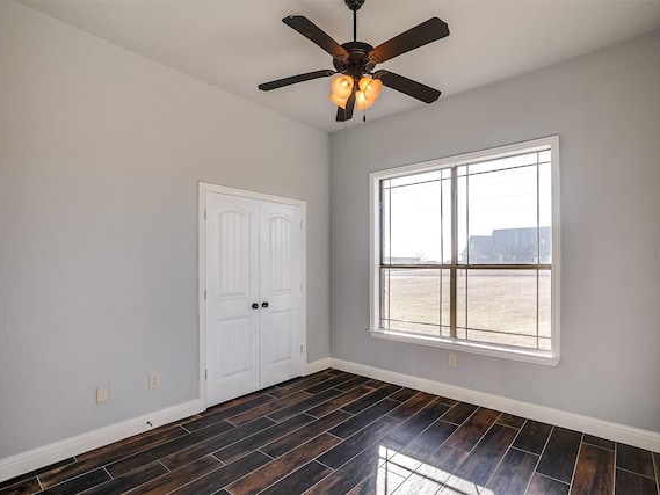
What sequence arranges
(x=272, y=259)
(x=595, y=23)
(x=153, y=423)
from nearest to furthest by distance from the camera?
(x=595, y=23), (x=153, y=423), (x=272, y=259)

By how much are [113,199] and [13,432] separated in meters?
1.68

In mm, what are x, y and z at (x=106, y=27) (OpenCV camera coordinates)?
(-1615, -1592, 2784)

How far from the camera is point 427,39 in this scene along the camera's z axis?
213cm

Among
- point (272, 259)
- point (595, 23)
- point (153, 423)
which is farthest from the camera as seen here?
point (272, 259)

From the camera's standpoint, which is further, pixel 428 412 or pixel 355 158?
pixel 355 158

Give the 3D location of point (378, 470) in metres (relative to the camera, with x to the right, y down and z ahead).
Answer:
(0.33, 1.49, 2.53)

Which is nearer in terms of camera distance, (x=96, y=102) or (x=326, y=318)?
(x=96, y=102)

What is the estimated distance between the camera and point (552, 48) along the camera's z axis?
115 inches

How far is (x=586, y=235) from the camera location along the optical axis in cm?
300

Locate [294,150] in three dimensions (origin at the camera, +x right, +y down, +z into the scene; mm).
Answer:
(-418, -1140, 4463)

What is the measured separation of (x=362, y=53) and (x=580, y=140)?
197 cm

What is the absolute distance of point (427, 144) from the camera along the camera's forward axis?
3995mm

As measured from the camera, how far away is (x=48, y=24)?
8.74ft

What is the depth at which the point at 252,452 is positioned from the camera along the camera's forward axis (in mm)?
2770

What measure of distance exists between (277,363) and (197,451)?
1.50 metres

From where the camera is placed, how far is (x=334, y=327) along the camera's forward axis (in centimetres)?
482

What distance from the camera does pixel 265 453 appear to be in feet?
9.03

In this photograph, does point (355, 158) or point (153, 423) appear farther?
point (355, 158)

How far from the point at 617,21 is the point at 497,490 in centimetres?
323

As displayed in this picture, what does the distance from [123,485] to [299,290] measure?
250 cm

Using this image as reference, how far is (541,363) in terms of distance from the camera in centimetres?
320

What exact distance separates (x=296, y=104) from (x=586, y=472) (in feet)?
13.0
